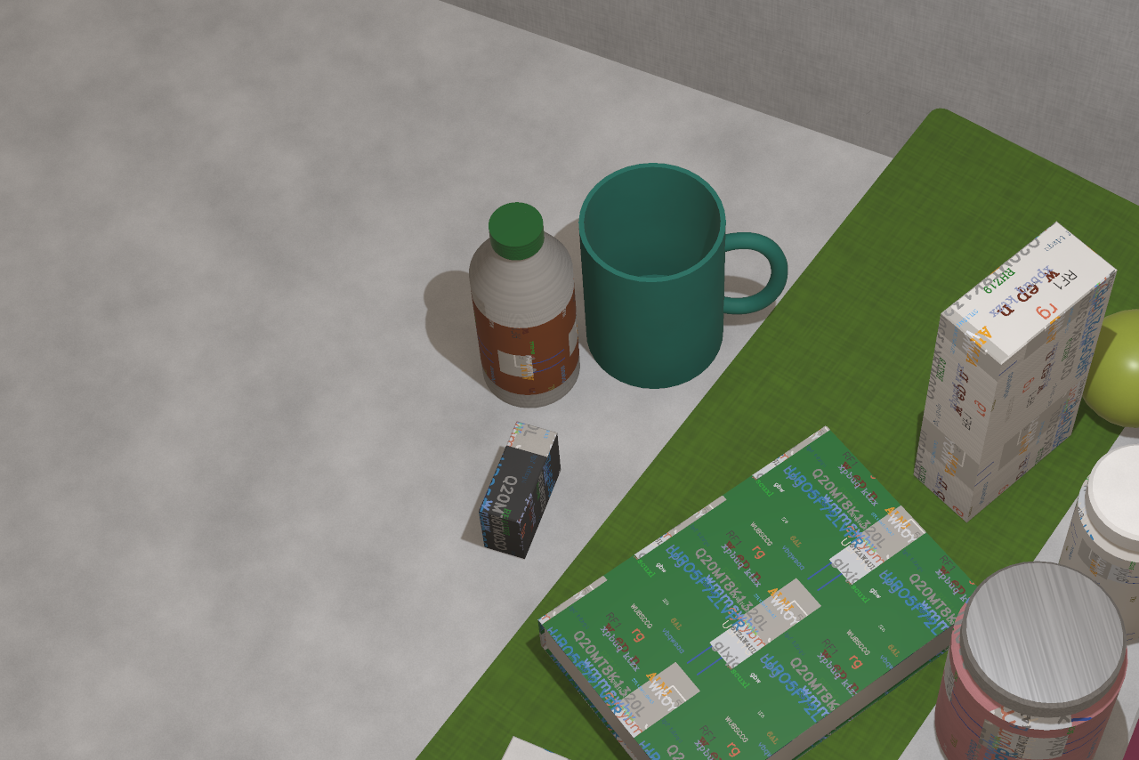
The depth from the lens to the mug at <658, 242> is 4.5 feet.
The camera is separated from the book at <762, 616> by 4.0 feet.
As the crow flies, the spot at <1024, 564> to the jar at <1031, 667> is 0.2 feet.
